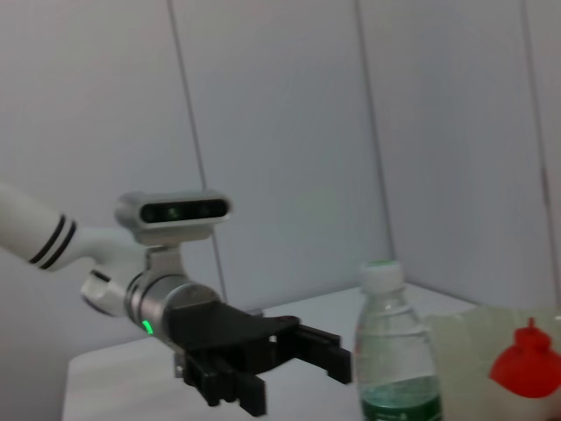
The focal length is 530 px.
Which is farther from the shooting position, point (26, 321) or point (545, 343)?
point (26, 321)

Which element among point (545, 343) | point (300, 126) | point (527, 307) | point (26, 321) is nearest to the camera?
point (545, 343)

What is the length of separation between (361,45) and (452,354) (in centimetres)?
62.0

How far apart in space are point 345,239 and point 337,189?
0.099m

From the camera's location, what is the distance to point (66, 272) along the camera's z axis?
0.847 m

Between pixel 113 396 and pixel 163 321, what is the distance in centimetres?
30.0

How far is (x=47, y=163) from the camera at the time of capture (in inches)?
33.09

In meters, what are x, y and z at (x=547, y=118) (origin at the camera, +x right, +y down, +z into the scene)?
(0.305, -0.108, 0.626)

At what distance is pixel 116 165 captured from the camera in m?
0.875

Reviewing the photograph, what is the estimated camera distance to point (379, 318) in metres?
0.381

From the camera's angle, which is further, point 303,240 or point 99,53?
point 303,240

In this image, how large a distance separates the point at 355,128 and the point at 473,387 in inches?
24.54

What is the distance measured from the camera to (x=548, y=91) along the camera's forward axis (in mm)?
618

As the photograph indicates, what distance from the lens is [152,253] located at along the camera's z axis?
46.6cm

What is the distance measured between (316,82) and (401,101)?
6.41 inches

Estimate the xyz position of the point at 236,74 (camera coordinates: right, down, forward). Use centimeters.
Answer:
(-8.7, -23.8, 92.8)

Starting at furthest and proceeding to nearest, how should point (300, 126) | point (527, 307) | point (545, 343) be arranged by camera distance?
point (300, 126)
point (527, 307)
point (545, 343)

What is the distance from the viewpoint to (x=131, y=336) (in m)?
0.889

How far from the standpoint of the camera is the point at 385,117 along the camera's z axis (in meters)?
0.965

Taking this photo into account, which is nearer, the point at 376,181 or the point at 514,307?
the point at 514,307

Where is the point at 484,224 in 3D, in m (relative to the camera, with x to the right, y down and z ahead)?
(0.285, 0.018, 0.768)

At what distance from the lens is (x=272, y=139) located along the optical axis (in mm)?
955

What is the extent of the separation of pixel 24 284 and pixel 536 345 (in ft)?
2.353
